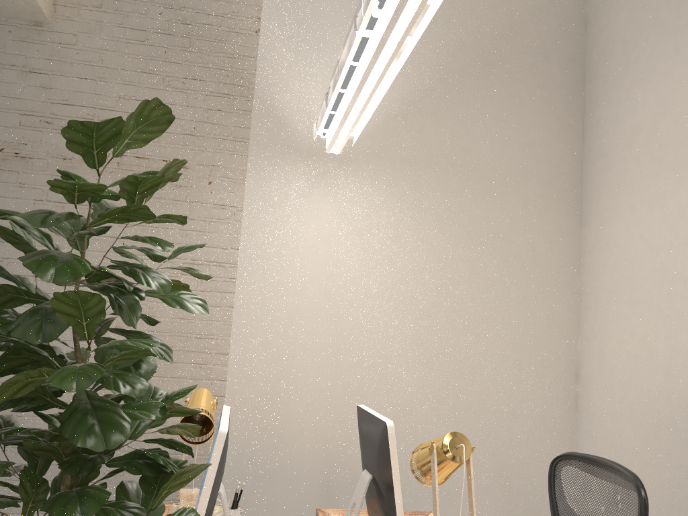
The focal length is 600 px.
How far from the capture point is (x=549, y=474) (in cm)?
248

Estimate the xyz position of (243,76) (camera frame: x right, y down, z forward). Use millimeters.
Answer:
(-552, -1049, 3272)

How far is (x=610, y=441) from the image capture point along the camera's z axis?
308 cm

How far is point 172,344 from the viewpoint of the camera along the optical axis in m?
3.05

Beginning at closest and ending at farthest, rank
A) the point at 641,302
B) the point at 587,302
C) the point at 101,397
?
the point at 101,397
the point at 641,302
the point at 587,302

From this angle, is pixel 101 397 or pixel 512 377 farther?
pixel 512 377

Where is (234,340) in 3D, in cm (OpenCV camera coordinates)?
(-57, 38, 311)

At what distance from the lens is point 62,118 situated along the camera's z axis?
308 cm

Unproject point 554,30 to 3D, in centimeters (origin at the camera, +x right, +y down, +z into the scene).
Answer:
(129, -145, 365)

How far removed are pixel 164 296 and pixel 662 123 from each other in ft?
9.11

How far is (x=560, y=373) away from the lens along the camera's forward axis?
341 cm

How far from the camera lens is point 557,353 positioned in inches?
135

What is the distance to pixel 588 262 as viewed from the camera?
11.2 feet

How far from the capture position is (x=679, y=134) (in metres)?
2.79

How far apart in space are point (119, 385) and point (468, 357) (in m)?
2.79

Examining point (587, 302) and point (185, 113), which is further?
point (587, 302)

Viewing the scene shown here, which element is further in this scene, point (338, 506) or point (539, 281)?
point (539, 281)

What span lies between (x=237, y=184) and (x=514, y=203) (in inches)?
62.8

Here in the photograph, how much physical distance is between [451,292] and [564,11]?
6.26 ft

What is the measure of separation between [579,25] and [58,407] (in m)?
3.79

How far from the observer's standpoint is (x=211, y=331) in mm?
3093

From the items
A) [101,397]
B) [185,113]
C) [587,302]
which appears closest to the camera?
[101,397]

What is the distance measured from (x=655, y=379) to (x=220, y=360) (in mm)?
2121
